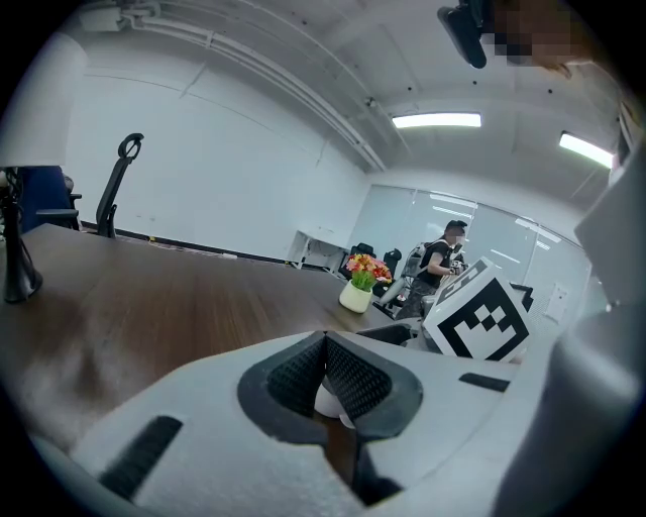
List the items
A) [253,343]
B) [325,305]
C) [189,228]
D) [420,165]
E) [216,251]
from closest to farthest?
[253,343] < [325,305] < [189,228] < [216,251] < [420,165]

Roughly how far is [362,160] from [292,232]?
240.7cm

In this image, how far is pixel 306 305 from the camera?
410mm

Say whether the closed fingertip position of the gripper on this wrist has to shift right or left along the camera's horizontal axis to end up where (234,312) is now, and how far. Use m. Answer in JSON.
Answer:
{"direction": "left", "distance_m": 0.182}

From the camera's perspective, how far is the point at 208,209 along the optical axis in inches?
73.58

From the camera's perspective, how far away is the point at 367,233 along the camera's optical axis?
10.498ft

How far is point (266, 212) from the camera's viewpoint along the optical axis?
2.425 m

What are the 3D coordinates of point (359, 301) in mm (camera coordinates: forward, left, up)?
(482, -122, -142)

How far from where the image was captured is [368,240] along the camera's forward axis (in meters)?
3.152

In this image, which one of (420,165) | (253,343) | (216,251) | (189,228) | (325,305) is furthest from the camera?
(420,165)

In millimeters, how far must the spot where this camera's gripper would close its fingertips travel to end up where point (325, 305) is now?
354

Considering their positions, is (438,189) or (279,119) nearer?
(279,119)

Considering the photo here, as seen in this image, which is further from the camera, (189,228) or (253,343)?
(189,228)

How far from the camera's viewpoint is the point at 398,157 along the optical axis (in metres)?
2.850

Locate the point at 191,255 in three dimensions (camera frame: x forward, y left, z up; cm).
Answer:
(37.7, 39.7, 0.7)

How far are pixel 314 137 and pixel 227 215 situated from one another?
204.3cm

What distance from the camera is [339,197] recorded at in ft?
10.277

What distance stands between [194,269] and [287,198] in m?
2.465

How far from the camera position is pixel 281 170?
2.271 meters

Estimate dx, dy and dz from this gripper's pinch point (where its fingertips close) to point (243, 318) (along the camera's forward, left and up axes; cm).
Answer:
(15.5, 16.1, -6.4)

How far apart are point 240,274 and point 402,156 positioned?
3.869 m

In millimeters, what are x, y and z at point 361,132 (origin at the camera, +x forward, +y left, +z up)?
(2595, -815, 2618)

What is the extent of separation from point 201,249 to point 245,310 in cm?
243.4

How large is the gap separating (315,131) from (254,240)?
2.275 m

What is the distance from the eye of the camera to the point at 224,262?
1.448 ft

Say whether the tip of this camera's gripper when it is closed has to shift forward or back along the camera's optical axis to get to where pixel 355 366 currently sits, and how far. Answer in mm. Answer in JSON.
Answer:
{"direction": "back", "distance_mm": 38}
